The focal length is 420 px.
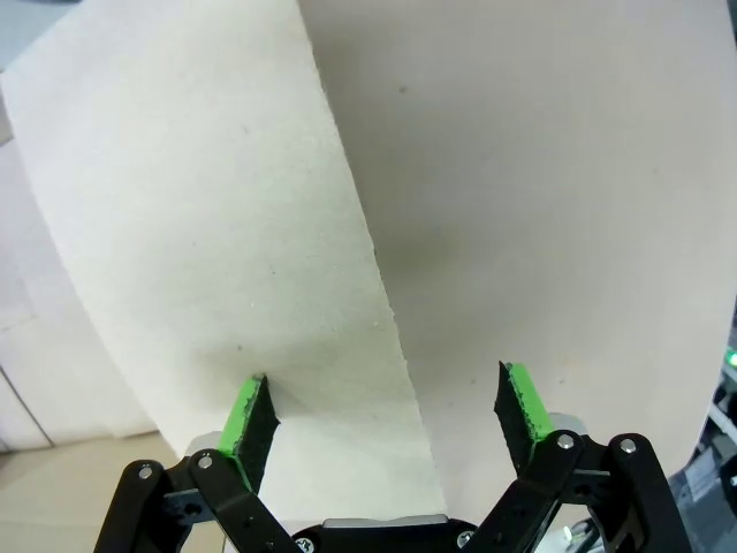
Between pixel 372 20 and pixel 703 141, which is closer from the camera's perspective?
pixel 372 20

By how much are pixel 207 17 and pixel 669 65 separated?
0.300m

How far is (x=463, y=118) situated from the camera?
22.9 centimetres

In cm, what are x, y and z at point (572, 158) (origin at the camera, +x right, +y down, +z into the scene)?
(13.1, -8.3, 24.3)

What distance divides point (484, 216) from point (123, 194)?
0.205 metres

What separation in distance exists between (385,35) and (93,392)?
0.326 m

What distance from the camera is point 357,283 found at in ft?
0.405

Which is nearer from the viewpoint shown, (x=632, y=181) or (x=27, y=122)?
(x=27, y=122)

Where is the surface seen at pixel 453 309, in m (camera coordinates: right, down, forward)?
(0.056, 0.015, 0.279)

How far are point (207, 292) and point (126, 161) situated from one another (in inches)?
1.92

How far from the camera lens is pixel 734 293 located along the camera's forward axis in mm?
302

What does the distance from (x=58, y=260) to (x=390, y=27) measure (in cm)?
25.9

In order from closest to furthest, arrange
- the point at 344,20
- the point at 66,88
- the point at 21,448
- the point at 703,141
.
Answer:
the point at 66,88
the point at 344,20
the point at 703,141
the point at 21,448

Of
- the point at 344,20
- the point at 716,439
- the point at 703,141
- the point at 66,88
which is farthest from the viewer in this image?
the point at 716,439

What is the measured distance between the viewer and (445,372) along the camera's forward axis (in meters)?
0.301

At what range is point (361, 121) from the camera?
8.92 inches

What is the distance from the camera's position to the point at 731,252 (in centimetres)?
28.3

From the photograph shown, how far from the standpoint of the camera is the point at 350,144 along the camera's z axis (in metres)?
0.232

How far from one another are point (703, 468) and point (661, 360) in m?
1.520

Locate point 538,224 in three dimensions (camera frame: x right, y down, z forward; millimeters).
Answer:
(110, -41, 259)

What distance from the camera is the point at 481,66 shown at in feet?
0.712

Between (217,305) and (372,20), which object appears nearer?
(217,305)

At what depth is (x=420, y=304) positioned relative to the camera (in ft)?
0.907
